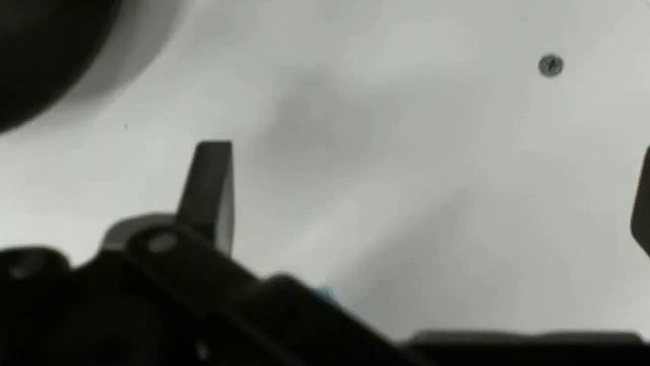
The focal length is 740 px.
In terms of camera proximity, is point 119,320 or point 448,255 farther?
point 448,255

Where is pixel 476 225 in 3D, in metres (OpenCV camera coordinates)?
(0.064, 0.018, 0.322)

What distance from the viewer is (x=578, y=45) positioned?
0.950 feet

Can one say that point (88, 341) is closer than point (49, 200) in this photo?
Yes

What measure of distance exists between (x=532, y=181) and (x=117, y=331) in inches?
9.07

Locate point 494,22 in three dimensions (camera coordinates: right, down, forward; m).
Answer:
(0.066, -0.063, 0.292)

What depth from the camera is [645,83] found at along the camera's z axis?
0.29 metres

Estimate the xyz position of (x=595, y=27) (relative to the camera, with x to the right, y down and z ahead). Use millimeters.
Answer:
(103, -60, 286)

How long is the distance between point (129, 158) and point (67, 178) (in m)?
0.03

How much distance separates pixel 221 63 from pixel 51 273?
22.2 centimetres

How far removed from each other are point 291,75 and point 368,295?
10.4 centimetres

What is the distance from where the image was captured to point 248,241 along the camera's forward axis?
33.9 centimetres

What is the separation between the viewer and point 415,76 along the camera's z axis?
304 mm

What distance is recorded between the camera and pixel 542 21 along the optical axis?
0.29 metres

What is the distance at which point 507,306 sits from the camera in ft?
1.09

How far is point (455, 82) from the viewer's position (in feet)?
0.99

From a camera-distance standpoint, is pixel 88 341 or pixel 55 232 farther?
pixel 55 232

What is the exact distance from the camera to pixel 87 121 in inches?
13.06

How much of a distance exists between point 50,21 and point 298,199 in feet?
0.42

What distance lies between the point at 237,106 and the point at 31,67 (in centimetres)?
8.8

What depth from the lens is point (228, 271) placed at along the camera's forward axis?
0.346 feet
